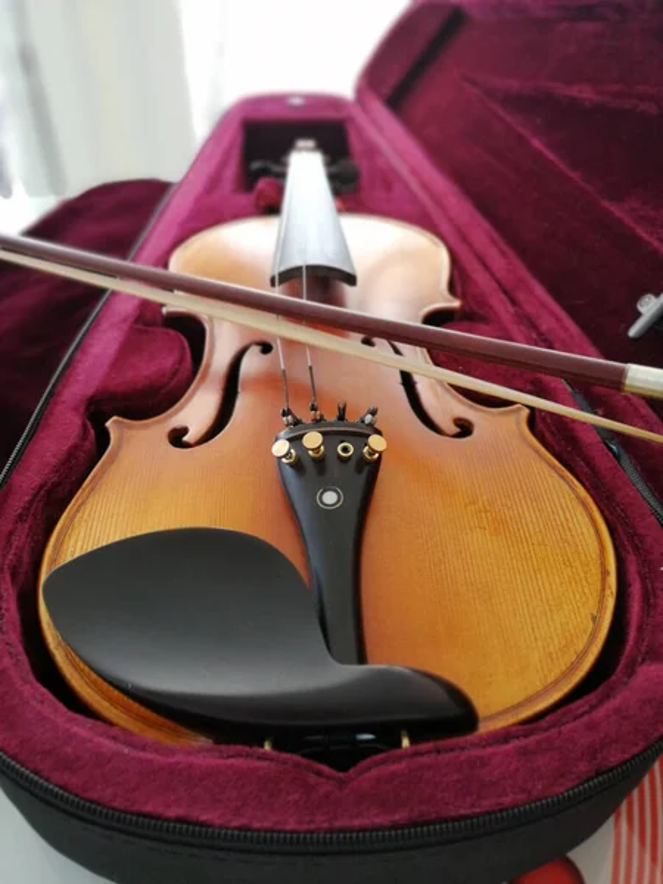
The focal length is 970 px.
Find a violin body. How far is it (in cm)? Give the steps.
Pixel: (433, 503)
Edge pixels: (186, 397), (606, 622)
Span in pixels = √((606 - 186)² + (622 - 397)²) = 476 px
Real span ≈ 16.5 cm
Depth = focal length · real span / span in pixels = 970 · 16.5 / 476 = 33.6 cm
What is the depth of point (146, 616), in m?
0.294
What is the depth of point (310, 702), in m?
0.277
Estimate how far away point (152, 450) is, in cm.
36.0
